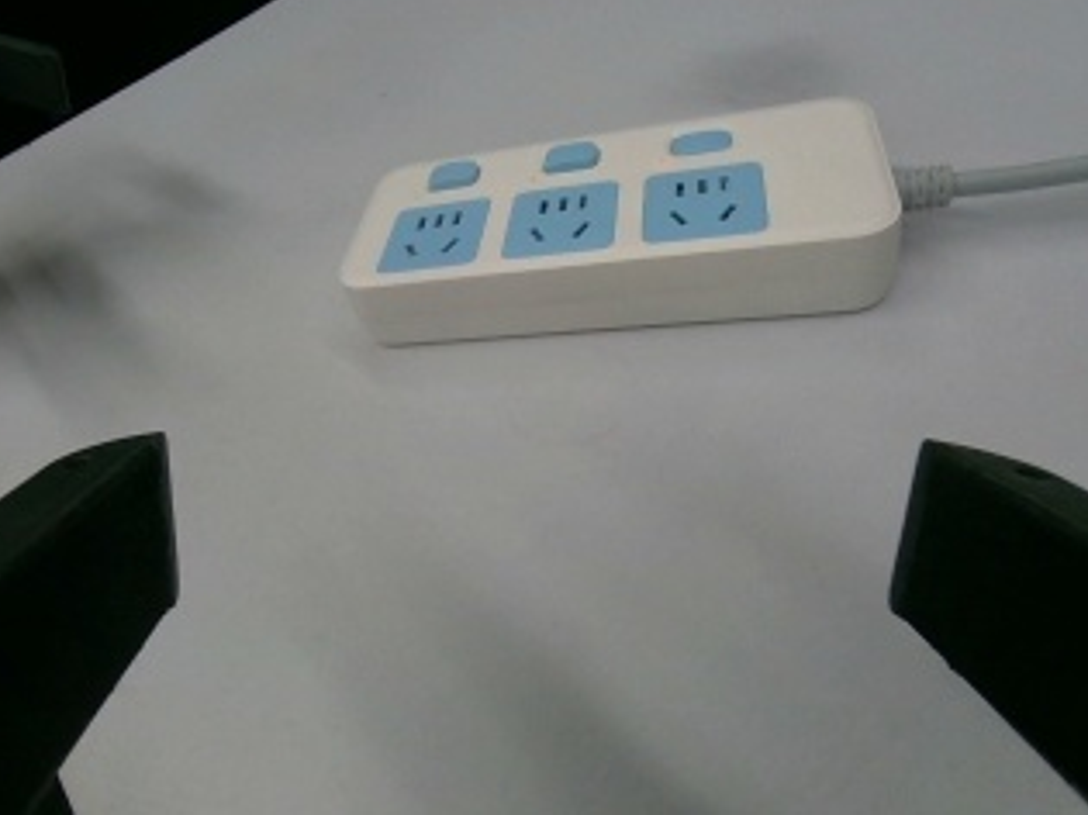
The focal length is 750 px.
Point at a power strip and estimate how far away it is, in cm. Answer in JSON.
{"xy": [702, 219], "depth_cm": 21.4}
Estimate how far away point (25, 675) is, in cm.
6.6
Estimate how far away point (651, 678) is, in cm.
16.5
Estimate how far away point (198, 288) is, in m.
0.329
